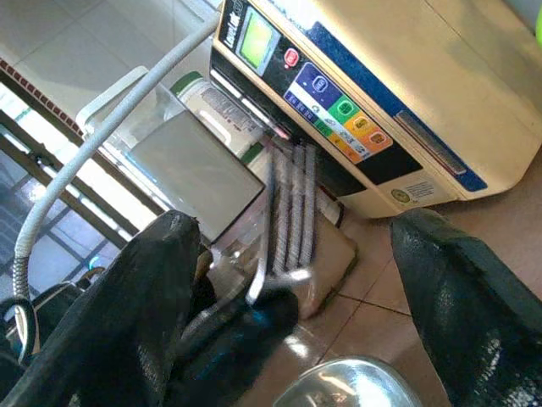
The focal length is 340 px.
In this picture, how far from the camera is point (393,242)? 101 millimeters
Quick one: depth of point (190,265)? 91 millimeters
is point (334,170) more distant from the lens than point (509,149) yep
